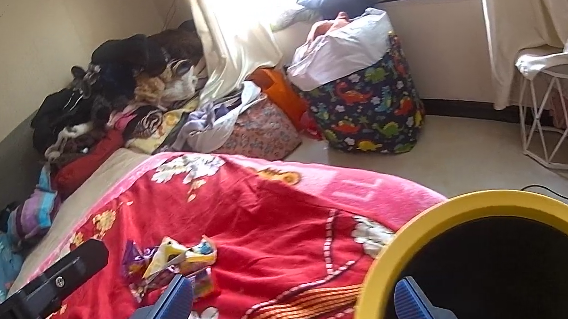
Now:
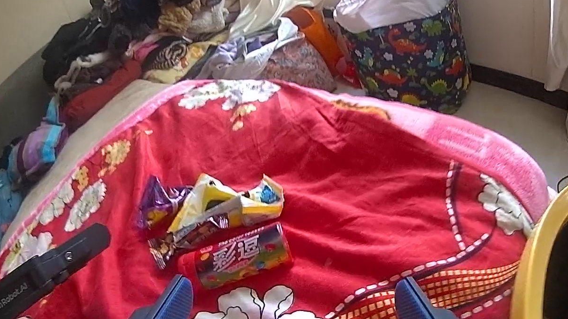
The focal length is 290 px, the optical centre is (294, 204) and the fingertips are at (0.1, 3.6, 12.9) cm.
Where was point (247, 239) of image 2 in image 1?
[189, 278]
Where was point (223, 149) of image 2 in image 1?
[181, 217]
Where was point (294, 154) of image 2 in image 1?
[227, 217]
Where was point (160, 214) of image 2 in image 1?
[137, 267]
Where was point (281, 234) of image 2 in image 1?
[210, 274]
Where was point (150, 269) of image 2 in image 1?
[131, 304]
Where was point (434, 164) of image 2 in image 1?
[321, 213]
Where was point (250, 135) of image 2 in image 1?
[199, 205]
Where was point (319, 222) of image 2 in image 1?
[237, 264]
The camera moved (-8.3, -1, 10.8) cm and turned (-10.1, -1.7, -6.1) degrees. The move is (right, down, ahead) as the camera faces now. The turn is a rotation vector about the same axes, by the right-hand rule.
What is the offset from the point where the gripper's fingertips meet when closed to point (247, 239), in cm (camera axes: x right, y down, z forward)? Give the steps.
Match in image 1: (189, 278)
Lens distortion: too large to triangulate
Depth ≈ 21.8 cm
Right of the camera = (x - centre x) × depth / focal length = (247 - 294) × 21.8 / 290 = -3.5 cm
Down from the camera = (y - centre y) × depth / focal length = (239 - 204) × 21.8 / 290 = 2.6 cm
From the fingertips = (right, down, depth) - fingertips = (-3.5, 2.6, 21.8) - (0.1, 3.6, 12.9) = (-3.6, -1.0, 8.9) cm
Between the fingers? no
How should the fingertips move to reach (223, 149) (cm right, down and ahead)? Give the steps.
Match in image 1: (181, 217)
Lens distortion: too large to triangulate
Depth ≈ 34.5 cm
Right of the camera ≈ -8.7 cm
Down from the camera ≈ -6.7 cm
From the fingertips = (right, down, depth) - fingertips = (-8.7, -6.7, 34.5) - (0.1, 3.6, 12.9) = (-8.8, -10.3, 21.6) cm
Between the fingers? no
